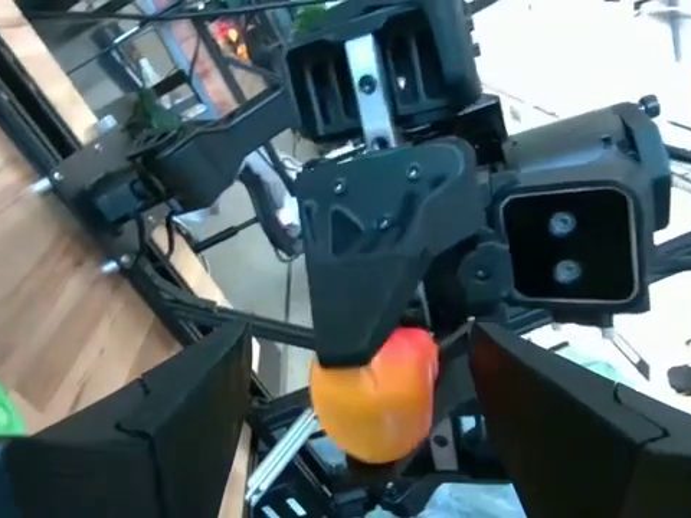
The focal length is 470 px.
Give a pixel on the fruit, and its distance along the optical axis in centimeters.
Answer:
(379, 392), 10.1 centimeters

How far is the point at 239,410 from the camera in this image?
0.09m

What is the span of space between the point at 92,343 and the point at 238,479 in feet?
0.84

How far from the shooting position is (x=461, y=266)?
18.0 cm

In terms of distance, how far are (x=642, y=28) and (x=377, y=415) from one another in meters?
3.85

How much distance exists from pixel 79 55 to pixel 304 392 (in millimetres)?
2139

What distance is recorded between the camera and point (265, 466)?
58.7 cm

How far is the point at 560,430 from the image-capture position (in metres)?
0.07

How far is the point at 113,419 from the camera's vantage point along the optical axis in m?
0.06

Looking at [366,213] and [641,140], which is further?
[641,140]

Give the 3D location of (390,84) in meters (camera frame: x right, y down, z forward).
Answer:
(0.015, -0.060, 0.162)

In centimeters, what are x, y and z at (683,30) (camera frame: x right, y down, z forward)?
(202.5, -137.3, 291.7)

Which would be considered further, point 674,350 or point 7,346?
point 674,350

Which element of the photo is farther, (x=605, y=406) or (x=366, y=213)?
(x=366, y=213)

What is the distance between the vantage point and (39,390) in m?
0.35

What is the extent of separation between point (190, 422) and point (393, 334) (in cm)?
5.8

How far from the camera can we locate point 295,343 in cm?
57.6

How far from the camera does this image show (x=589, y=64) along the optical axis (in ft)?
10.88
